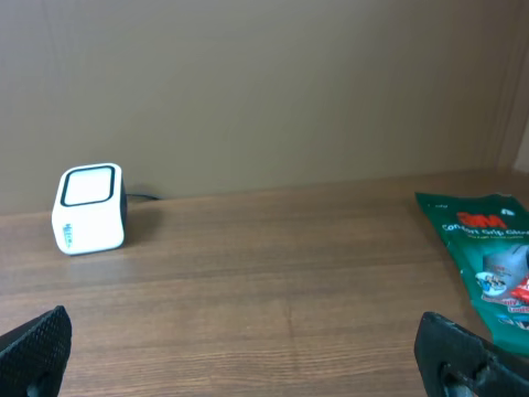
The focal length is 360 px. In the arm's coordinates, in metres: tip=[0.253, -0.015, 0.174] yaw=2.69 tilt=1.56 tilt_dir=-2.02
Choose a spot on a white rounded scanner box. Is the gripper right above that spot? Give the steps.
White rounded scanner box: at (88, 215)
Going straight down, the gripper lands: below the image
Gap right in the image ≈ -0.218 m
Gap up in the image ≈ 0.348 m
Image right, in the arm's axes = (cos(yaw), sin(yaw)) = (cos(2.69), sin(2.69)) = (-0.900, 0.436)
Image up, in the arm's axes = (-sin(yaw), cos(yaw)) = (-0.436, -0.900)
Move = gap right × image right + gap up × image up = -0.218 × (-0.900, 0.436) + 0.348 × (-0.436, -0.900) = (0.044, -0.408) m
Goal = tip + move = (0.253, -0.015) + (0.044, -0.408) = (0.297, -0.423) m
Length of the move = √(0.044² + (-0.408)²) = 0.410 m
Lined up (within 0.02 m)? 0.410 ≥ 0.02, so no
